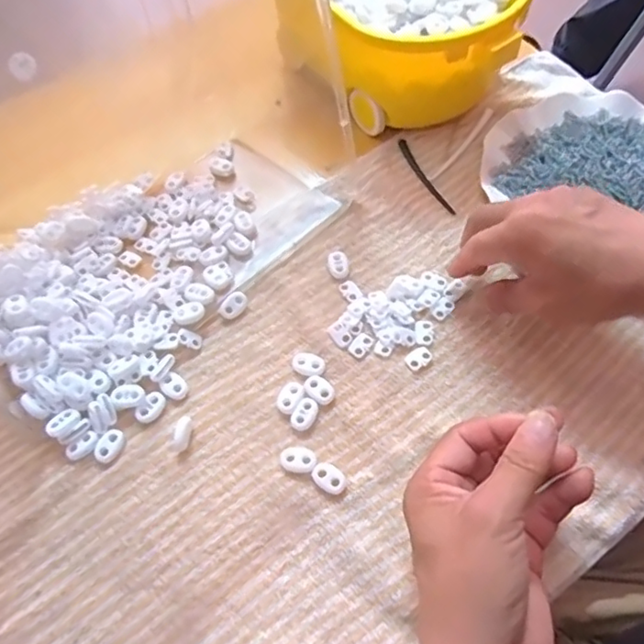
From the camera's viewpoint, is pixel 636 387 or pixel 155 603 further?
pixel 636 387

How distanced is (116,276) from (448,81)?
0.967ft

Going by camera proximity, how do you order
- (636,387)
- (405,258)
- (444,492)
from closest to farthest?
(444,492), (636,387), (405,258)

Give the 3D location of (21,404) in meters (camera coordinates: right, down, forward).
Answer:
(-0.198, 0.054, 0.384)

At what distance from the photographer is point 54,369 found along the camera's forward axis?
1.291ft

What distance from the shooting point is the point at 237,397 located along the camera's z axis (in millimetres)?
401

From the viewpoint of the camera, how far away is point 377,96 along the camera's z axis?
1.556 feet

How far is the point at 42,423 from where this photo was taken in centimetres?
38.4

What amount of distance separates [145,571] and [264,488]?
0.084m

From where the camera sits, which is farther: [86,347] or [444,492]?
[86,347]

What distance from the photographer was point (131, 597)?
13.48 inches

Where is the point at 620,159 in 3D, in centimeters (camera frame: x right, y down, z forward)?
(23.6, -12.9, 46.2)

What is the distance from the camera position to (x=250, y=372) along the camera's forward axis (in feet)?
1.343

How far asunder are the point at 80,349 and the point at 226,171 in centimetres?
19.4

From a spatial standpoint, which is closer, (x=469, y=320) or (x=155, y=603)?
(x=155, y=603)

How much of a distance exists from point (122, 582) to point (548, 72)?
1.758ft

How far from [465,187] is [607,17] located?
0.839 m

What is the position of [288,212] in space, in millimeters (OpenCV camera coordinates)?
(-27, -88, 468)

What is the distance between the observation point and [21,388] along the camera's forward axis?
1.275ft

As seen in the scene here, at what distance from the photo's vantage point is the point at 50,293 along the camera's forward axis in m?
0.420

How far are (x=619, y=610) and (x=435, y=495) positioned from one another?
0.493 ft

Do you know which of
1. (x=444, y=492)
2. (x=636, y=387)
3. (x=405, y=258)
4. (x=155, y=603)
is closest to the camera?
(x=444, y=492)

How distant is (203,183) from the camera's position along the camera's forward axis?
488mm
